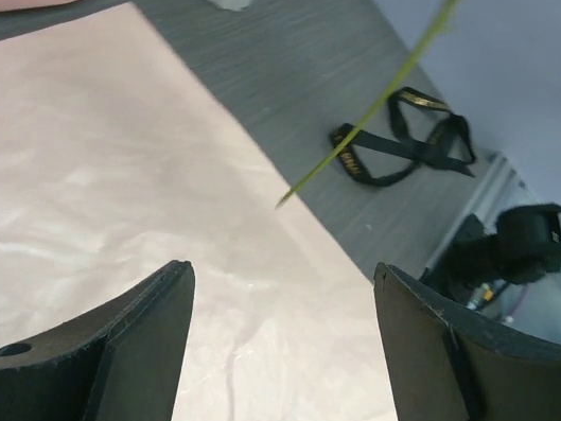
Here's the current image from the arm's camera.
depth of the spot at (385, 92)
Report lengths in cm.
60.7cm
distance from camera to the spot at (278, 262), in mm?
436mm
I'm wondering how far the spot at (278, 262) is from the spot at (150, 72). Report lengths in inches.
9.3in
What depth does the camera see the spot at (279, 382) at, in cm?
38.8cm
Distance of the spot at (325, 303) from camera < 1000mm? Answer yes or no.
Yes
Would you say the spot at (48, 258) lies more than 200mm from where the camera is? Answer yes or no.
Yes
